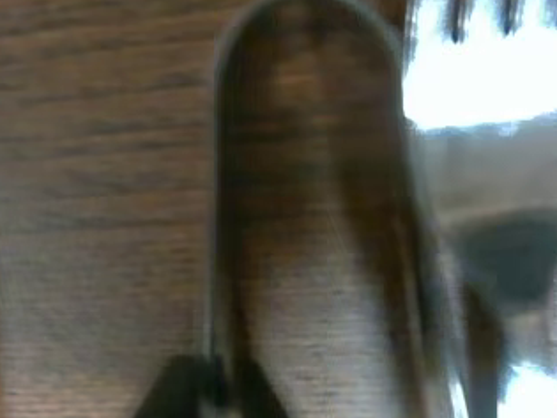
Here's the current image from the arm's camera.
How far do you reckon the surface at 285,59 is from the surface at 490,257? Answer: 42 millimeters
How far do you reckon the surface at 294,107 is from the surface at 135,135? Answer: 25 millimeters
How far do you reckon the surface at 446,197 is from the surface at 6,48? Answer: 71 millimeters
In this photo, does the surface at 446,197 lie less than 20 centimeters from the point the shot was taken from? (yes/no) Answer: yes
